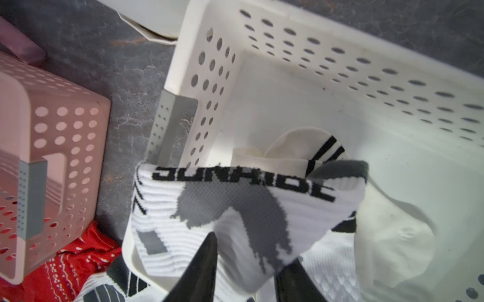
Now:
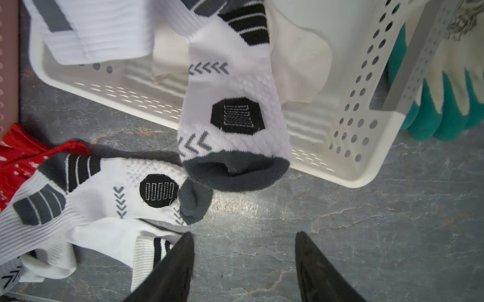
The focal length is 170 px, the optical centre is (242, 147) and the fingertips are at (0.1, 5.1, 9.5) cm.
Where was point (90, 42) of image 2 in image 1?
[181, 259]
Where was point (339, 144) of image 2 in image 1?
out of view
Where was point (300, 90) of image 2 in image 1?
[384, 273]
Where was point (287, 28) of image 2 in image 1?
[378, 200]
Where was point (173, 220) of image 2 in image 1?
out of view
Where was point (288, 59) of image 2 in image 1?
[374, 234]
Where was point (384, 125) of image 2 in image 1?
out of view
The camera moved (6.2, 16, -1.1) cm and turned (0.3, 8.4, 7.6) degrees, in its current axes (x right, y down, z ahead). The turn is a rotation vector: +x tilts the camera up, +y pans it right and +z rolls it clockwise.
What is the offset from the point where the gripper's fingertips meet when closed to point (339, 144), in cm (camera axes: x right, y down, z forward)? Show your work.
Match in image 1: out of view, so can't triangulate
Estimated depth ~ 17.9 cm
Right of the camera = (x - centre x) * depth / focal length = (339 - 242) * 17.9 / 170 = 10.2 cm
Down from the camera = (y - centre y) * depth / focal length = (144 - 147) * 17.9 / 170 = -0.3 cm
From the fingertips = (right, down, depth) - fingertips = (10.2, -0.3, 17.9) - (0.1, 5.1, 9.5) = (10.1, -5.4, 8.4) cm
Is that point where the fingertips would close? no
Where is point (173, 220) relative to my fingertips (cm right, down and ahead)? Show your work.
Match in image 1: out of view, so can't triangulate
Estimated depth ~ 23.7 cm
Right of the camera ~ -9.8 cm
Down from the camera ~ 9.6 cm
From the fingertips = (right, down, depth) - fingertips = (-9.8, 9.6, 23.7) - (0.1, 5.1, 9.5) = (-9.9, 4.5, 14.2) cm
Is that point where the fingertips would close? no
